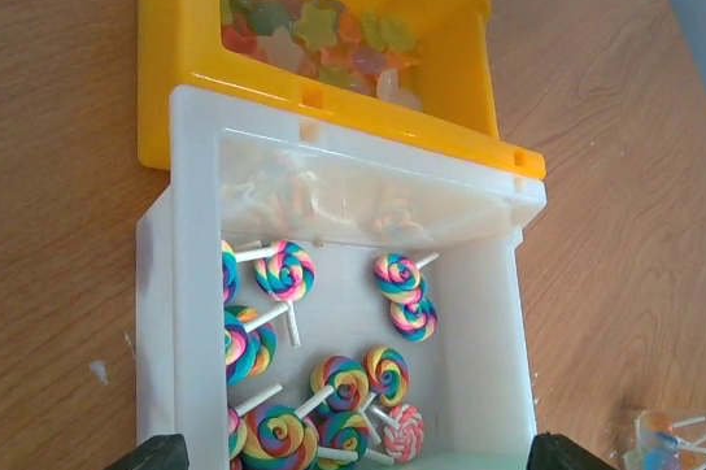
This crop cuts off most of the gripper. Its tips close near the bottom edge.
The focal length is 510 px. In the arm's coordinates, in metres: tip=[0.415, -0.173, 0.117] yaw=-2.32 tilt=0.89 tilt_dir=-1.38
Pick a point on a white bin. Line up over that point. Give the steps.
White bin: pixel (258, 172)
Going straight down, the gripper lands at: (185, 442)
Offset right in the picture ≈ -0.005 m (measured in the arm's xy plane; from this camera angle, the point appears right of the landing spot)
Offset up in the picture ≈ 0.076 m
Picture right, in the arm's axes = (cos(yaw), sin(yaw)) = (cos(-2.32), sin(-2.32)) = (-0.681, -0.732)
Picture up, in the arm's axes = (-sin(yaw), cos(yaw)) = (0.732, -0.681)
Move = offset right × picture right + offset up × picture up = -0.005 × (-0.681, -0.732) + 0.076 × (0.732, -0.681) = (0.059, -0.048) m
Target = tip + move = (0.415, -0.173) + (0.059, -0.048) = (0.474, -0.221) m
Length of the move = √(0.059² + (-0.048)²) = 0.076 m
Lined up before moving (within 0.02 m)? 0.076 ≥ 0.02, so no
